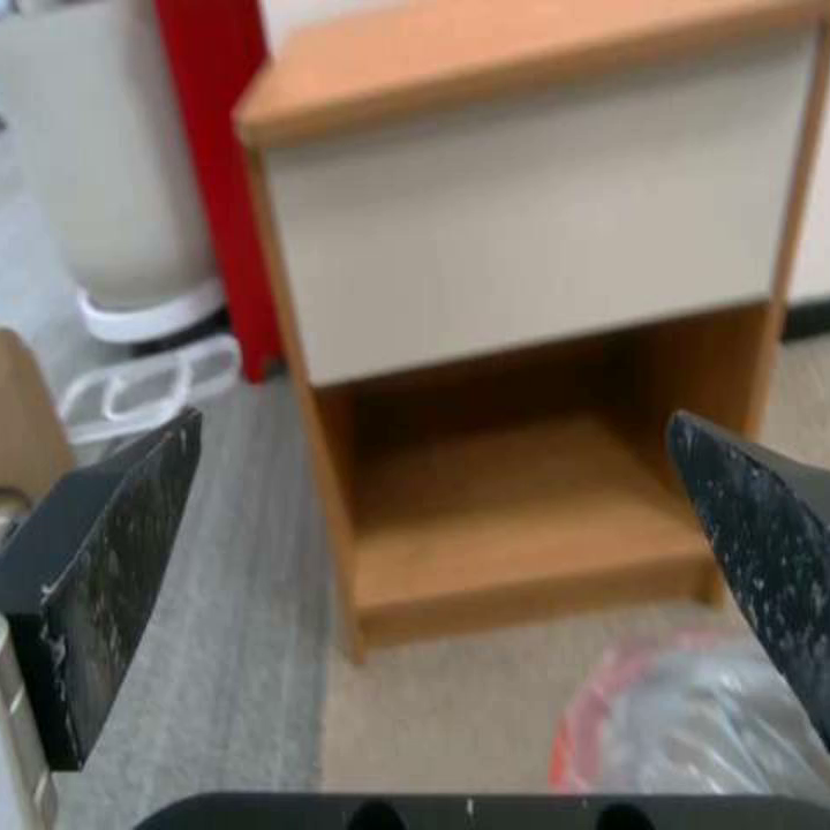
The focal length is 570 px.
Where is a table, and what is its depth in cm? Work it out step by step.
Position in the image: (542, 229)
Opposite edges: (286, 348), (792, 261)
Size in pixels = sqrt((792 - 286)**2 + (348 - 261)**2) = 513 px
Actual size ~ 38.3 cm
Distance from the camera = focal length * actual size / size in pixels = 570 * 38.3 / 513 = 42.6 cm
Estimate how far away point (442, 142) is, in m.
0.372
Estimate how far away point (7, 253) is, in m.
1.776
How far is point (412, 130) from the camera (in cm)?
36.7
